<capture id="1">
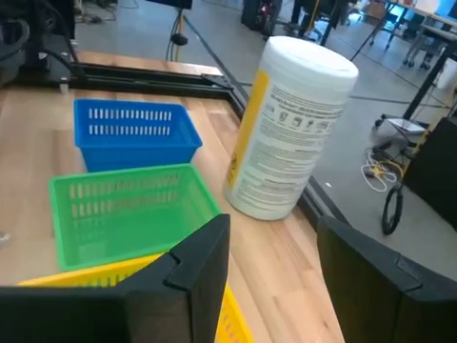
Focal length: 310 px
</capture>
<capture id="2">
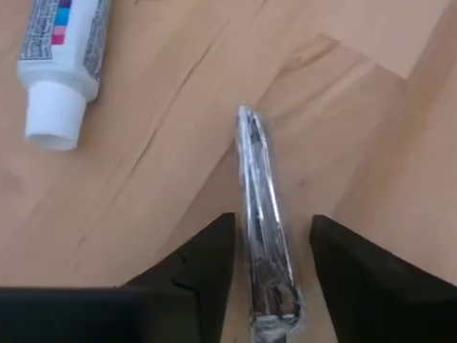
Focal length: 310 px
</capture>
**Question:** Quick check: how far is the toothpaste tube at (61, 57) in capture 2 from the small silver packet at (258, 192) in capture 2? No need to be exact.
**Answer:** ~7 centimetres

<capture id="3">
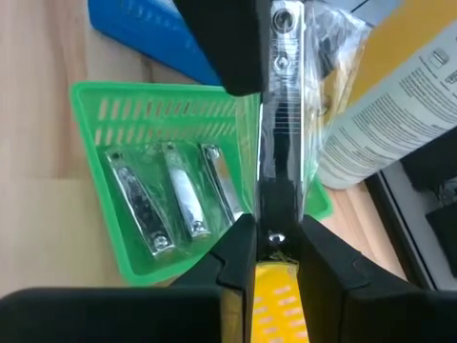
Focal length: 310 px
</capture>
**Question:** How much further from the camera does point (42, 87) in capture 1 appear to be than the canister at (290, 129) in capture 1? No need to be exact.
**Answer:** ~20 centimetres

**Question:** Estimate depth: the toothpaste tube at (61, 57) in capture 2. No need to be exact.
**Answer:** ~10 centimetres

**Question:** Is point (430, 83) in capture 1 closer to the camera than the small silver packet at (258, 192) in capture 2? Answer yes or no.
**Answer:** no

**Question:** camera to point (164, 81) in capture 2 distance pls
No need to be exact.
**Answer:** ~11 centimetres

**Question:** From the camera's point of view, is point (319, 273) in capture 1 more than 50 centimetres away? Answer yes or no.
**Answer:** no

